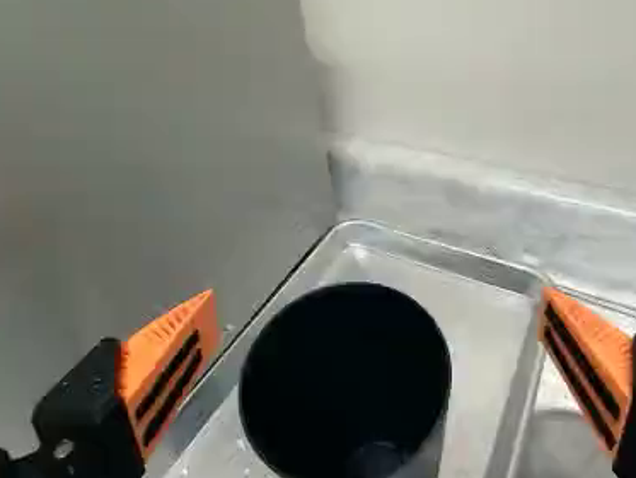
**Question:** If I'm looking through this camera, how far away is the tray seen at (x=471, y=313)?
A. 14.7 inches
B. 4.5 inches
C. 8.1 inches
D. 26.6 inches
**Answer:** A. 14.7 inches

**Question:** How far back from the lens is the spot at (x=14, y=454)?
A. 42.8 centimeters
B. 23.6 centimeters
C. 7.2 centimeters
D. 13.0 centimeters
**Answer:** B. 23.6 centimeters

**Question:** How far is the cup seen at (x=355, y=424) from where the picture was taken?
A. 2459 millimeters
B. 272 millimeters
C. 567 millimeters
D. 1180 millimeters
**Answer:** B. 272 millimeters

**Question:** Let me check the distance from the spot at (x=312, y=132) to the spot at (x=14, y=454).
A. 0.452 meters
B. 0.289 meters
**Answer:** B. 0.289 meters

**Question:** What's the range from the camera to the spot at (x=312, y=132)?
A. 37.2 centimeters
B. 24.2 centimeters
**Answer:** A. 37.2 centimeters

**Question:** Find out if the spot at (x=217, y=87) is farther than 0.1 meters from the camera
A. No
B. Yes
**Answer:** B. Yes

